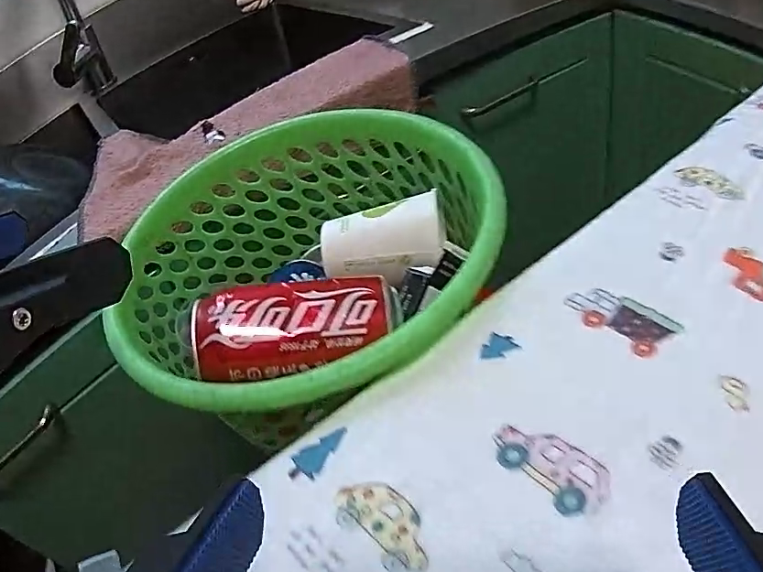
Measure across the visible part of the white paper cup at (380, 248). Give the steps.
Physical span ≈ 8.7 cm
Opposite edges: (324, 265), (444, 229)
Span in the image = √((444 − 324)² + (265 − 229)²) = 125 px
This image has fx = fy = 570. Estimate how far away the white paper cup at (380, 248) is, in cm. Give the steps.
Depth = focal length × physical span ÷ span in the image = 570 × 8.7 ÷ 125 = 39.7 cm
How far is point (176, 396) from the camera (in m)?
0.258
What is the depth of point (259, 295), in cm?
28.6
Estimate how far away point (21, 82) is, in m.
0.599
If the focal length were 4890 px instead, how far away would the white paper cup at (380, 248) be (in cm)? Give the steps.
Depth = focal length × physical span ÷ span in the image = 4890 × 8.7 ÷ 125 = 340.3 cm
